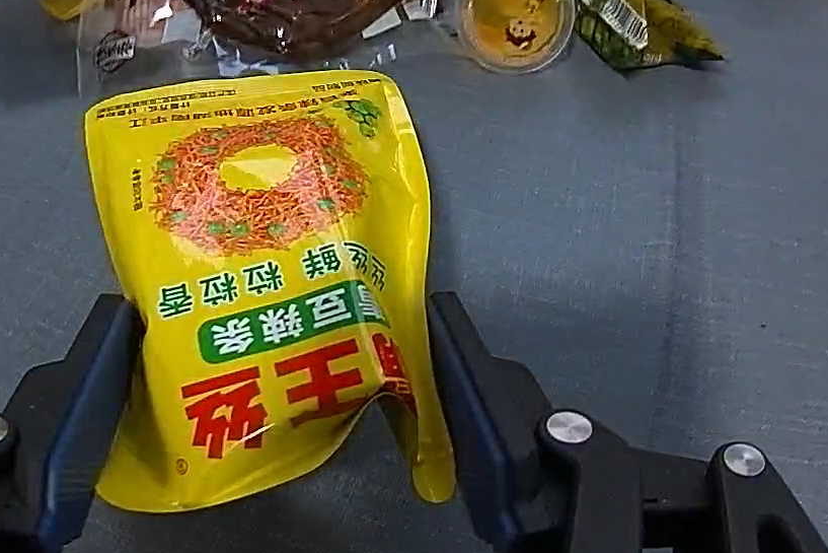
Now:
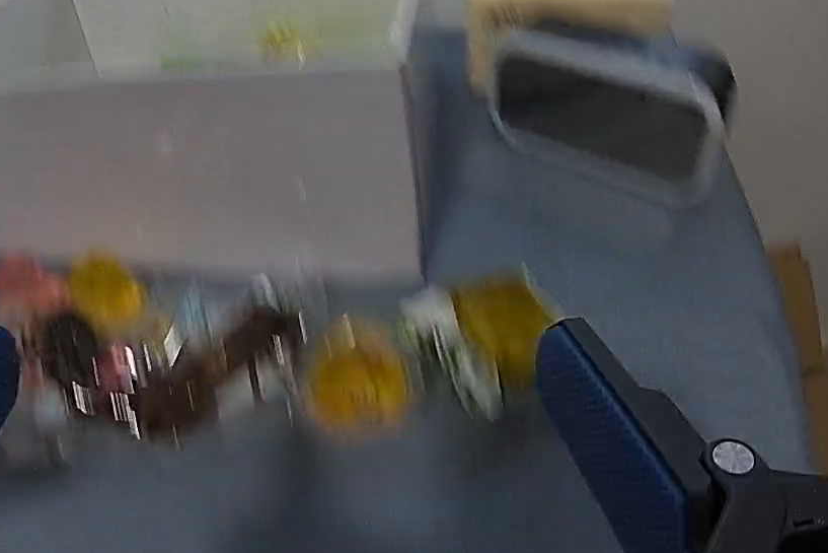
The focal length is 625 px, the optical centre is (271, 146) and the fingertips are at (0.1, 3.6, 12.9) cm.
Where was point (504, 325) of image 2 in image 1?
out of view
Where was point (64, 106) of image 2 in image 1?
out of view
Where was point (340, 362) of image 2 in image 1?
out of view
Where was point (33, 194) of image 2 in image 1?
out of view
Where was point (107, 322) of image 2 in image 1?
out of view
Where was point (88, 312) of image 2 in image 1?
out of view
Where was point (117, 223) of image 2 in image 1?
out of view
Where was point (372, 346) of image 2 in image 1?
out of view
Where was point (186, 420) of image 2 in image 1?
[332, 37]
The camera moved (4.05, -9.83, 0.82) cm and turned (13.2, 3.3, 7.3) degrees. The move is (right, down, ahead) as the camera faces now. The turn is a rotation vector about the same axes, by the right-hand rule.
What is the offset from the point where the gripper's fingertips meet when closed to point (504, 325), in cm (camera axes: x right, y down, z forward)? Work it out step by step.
Same point in image 1: out of view, so can't triangulate
Depth ≈ 22.3 cm
Right of the camera ≈ 9.0 cm
Down from the camera ≈ 6.9 cm
From the fingertips = (right, down, depth) - fingertips = (9.0, 6.9, 22.3) - (0.1, 3.6, 12.9) = (8.9, 3.3, 9.4) cm
If I closed now, would that point be between the fingertips? no
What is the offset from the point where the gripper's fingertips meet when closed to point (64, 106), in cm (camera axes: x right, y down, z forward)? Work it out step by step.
Same point in image 1: out of view, so can't triangulate
Depth ≈ 26.8 cm
Right of the camera ≈ -9.3 cm
Down from the camera ≈ -1.8 cm
From the fingertips = (right, down, depth) - fingertips = (-9.3, -1.8, 26.8) - (0.1, 3.6, 12.9) = (-9.4, -5.4, 13.9) cm
If I closed now, would that point be between the fingertips? no
